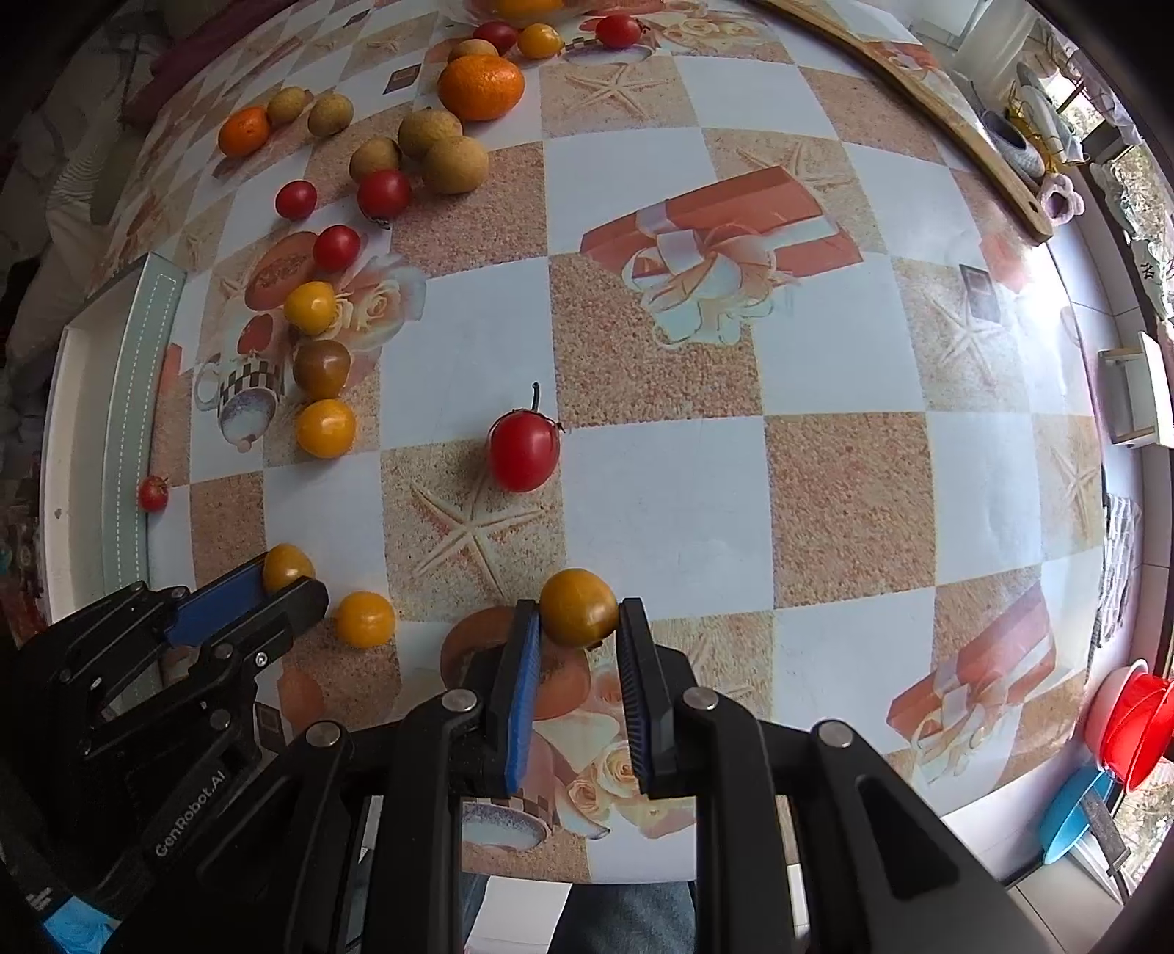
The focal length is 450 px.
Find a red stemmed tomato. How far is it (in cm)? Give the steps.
Location: (523, 439)
Edges: (494, 477), (551, 420)
Size in the image = √((551 − 494)² + (477 − 420)²) = 81 px
Real size ≈ 2.3 cm
Depth = focal length × real size / size in the image = 450 × 2.3 / 81 = 12.8 cm
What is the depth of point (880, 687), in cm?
12.3
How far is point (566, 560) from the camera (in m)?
0.142
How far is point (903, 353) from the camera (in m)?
0.124
